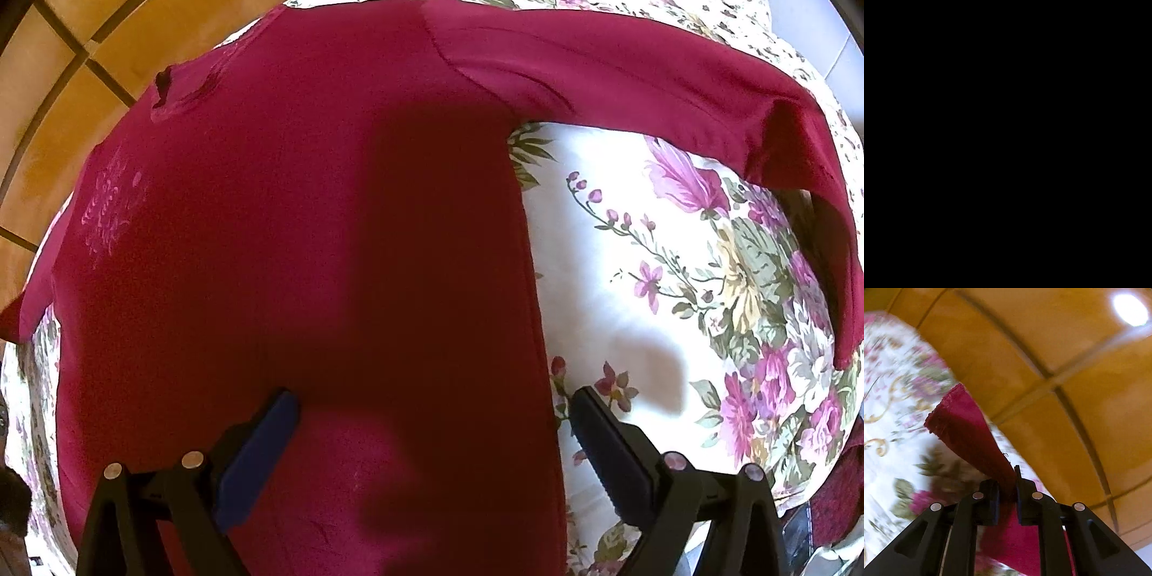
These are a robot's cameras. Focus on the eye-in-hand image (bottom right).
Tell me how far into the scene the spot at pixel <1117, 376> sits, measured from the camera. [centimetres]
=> It's 20.0 centimetres away.
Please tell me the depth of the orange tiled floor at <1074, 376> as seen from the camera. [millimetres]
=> It's 240 millimetres away.
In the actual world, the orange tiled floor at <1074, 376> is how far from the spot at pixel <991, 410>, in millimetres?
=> Estimated: 209 millimetres.
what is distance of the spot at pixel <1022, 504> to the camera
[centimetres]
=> Approximately 7.0 centimetres.
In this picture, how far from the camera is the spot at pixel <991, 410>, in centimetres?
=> The camera is 33.7 centimetres from the spot at pixel <991, 410>.
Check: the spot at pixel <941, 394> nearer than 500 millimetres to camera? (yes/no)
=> yes
